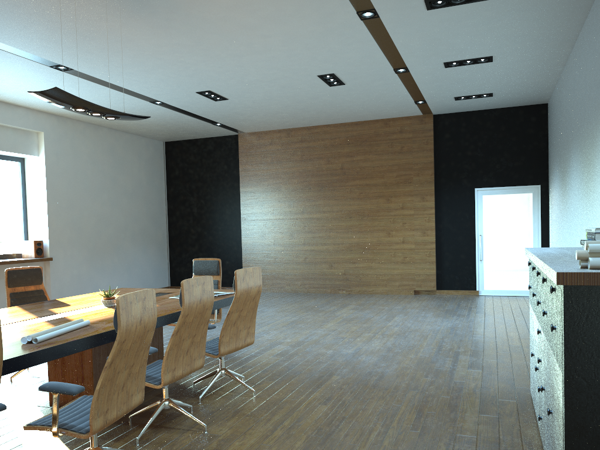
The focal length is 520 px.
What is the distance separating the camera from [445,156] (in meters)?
10.6

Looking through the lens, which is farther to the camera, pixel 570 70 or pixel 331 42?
pixel 570 70

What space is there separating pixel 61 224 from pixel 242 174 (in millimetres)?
4124

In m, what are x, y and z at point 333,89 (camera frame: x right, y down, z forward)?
(0.55, -2.61, 8.53)

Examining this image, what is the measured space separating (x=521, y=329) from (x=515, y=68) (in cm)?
380

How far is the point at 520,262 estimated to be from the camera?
33.6 ft

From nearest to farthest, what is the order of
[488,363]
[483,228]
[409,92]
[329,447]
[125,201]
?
1. [329,447]
2. [488,363]
3. [409,92]
4. [483,228]
5. [125,201]

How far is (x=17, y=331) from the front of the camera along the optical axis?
11.7 feet

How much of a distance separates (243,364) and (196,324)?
195 centimetres

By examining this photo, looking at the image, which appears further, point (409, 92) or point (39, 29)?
point (409, 92)

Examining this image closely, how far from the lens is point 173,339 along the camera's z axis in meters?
3.55

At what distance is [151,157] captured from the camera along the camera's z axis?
40.9 ft

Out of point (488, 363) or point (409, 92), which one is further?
point (409, 92)

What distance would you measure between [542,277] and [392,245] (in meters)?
8.08

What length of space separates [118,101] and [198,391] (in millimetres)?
6021

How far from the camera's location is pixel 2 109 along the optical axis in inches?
342

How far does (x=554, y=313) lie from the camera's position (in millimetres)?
2557

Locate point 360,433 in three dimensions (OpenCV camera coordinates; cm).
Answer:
(42, 130, 365)

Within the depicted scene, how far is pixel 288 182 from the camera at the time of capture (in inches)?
462

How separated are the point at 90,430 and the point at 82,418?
0.25 meters

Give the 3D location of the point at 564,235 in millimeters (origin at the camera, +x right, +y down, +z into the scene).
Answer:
(4015, -208, 7877)

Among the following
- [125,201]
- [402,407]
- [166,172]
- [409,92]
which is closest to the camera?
[402,407]

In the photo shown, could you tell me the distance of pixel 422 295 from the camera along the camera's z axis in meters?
10.8
